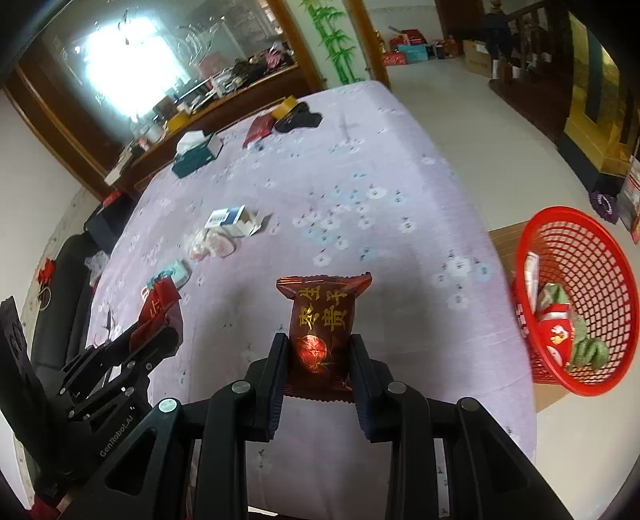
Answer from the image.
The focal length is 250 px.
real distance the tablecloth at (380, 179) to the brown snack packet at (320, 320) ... 11 inches
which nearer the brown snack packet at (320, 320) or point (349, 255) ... the brown snack packet at (320, 320)
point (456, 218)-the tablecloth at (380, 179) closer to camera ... point (456, 218)
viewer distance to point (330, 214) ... 12 inches
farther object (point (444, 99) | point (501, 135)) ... point (444, 99)
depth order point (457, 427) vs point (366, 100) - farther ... point (366, 100)
